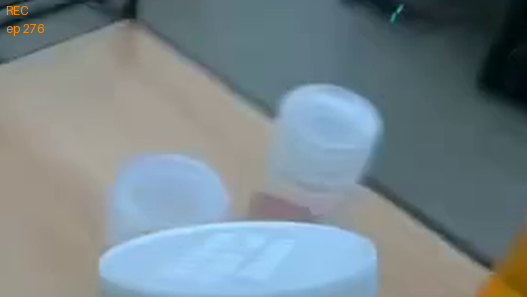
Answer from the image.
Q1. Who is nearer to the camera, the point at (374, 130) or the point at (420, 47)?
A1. The point at (374, 130)

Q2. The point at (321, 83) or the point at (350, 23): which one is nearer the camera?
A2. The point at (321, 83)

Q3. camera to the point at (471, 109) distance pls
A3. ~2.22 m

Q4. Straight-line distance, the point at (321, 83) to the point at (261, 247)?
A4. ~2.08 m

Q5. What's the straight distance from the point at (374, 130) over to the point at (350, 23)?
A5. ~2.40 m

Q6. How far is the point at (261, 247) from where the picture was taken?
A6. ~0.10 m

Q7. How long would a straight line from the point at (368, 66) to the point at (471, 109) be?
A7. ~0.38 m

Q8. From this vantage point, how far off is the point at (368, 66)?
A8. ~2.30 m

